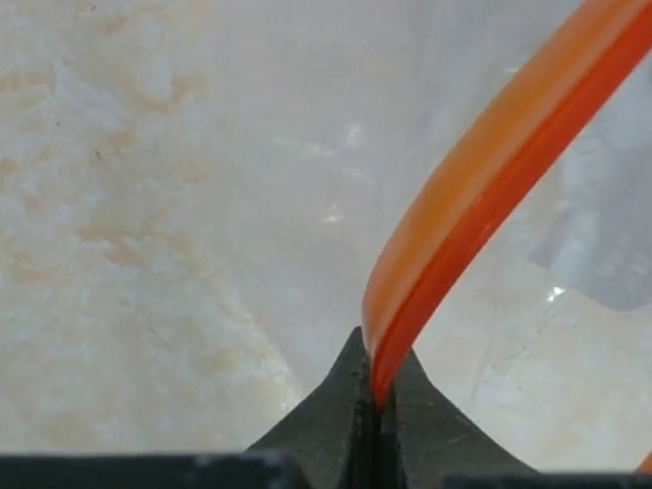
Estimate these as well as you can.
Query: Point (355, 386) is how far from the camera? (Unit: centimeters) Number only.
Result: 10.8
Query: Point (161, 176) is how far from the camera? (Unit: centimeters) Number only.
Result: 41.6
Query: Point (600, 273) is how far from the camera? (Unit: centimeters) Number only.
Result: 35.5
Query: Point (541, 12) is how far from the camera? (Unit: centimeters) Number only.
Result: 35.4
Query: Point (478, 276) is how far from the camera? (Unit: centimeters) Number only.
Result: 37.2
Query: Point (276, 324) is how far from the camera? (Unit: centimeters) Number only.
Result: 40.4
